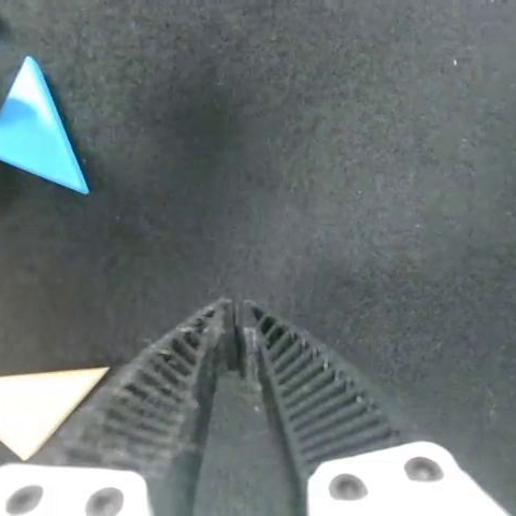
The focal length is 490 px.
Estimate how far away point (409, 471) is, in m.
0.080
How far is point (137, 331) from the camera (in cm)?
15.7
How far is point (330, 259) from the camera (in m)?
0.163
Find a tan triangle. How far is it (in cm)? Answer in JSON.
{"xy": [20, 404], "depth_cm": 15.1}
